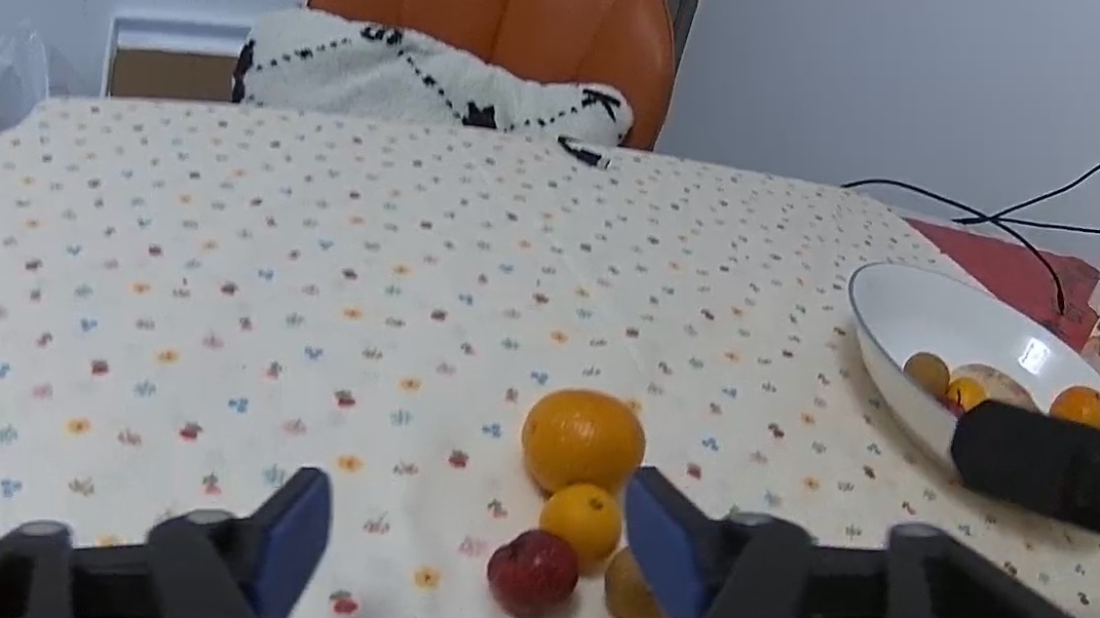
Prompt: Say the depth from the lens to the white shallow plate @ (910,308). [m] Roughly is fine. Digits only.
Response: 0.39

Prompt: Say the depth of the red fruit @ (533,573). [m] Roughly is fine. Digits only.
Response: 0.19

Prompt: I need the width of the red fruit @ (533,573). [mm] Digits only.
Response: 24

